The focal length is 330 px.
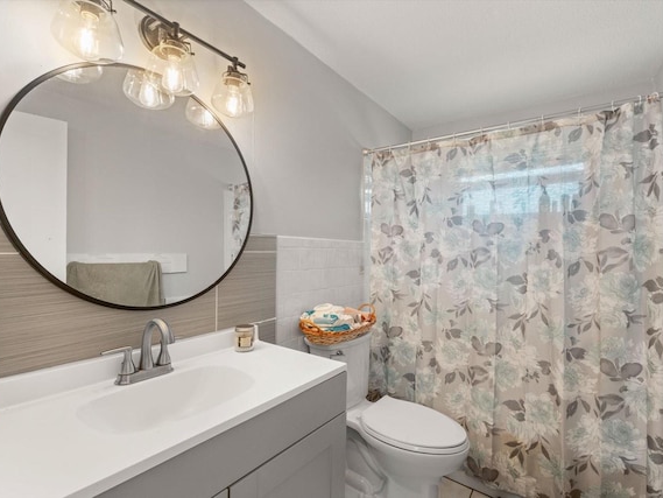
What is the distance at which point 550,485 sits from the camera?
1597mm

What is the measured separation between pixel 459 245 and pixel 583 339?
72cm

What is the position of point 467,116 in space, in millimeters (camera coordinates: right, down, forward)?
(1104, -1073, 2612)

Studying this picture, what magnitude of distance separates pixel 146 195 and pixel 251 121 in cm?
58

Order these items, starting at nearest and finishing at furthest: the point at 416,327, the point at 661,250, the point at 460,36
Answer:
the point at 661,250, the point at 460,36, the point at 416,327

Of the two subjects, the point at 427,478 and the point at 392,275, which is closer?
the point at 427,478

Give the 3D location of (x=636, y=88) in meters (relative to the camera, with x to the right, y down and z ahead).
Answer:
(1.96, -1.03, 2.05)

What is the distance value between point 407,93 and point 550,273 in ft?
4.83

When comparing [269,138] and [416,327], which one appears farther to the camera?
[416,327]

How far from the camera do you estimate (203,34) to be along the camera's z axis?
1.30m

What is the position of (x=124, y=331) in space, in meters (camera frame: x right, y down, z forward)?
(-0.65, 0.26, 1.04)

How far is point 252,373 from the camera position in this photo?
1072 millimetres

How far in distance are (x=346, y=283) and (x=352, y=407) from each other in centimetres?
69

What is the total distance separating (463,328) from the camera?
5.99 feet

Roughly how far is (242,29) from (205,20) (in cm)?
19

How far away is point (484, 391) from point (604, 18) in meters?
1.92

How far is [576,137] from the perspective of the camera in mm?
1552

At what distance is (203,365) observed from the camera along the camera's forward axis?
1.13 m

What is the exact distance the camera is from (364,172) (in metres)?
2.26

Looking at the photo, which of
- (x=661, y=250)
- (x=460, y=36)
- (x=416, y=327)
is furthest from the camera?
(x=416, y=327)

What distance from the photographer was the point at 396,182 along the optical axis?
6.88ft

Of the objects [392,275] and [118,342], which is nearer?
[118,342]

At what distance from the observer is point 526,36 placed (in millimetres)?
1640
